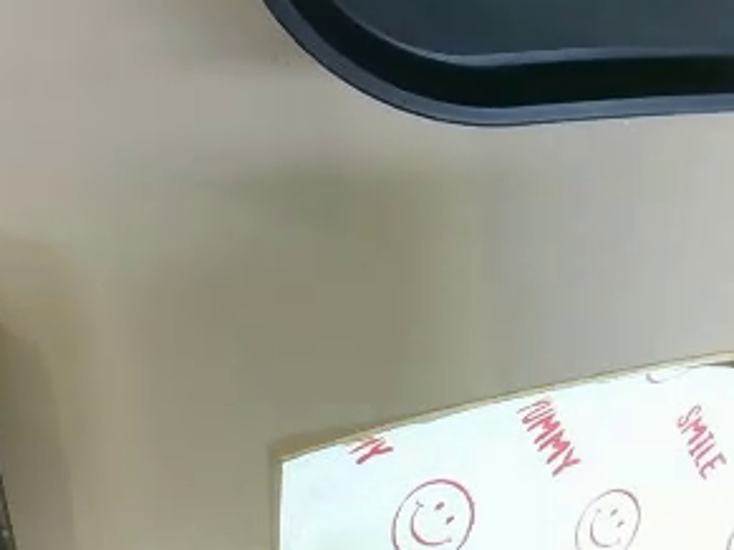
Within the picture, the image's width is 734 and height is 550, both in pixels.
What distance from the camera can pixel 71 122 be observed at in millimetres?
333

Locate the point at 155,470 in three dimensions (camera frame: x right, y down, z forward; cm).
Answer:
(-8.5, 7.8, 35.4)

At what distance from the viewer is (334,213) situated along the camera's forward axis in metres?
0.351

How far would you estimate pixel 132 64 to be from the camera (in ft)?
1.096

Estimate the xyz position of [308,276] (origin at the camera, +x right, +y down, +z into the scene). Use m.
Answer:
(-0.022, 0.000, 0.352)

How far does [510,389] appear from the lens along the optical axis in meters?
0.368

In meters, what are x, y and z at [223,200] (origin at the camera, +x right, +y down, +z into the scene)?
(-0.054, -0.029, 0.345)

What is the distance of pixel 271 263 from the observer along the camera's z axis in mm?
350

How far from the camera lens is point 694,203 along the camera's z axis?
0.369 m

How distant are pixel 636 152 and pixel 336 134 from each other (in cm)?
12.2

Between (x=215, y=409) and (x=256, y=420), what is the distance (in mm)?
17

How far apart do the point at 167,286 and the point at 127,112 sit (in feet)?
0.226

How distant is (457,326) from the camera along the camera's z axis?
362 mm

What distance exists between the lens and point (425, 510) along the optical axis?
0.511 feet

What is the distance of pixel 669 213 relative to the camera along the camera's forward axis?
368 mm

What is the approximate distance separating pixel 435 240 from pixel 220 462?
0.123 m

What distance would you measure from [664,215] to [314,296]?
0.488ft

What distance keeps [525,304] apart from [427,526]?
217 mm
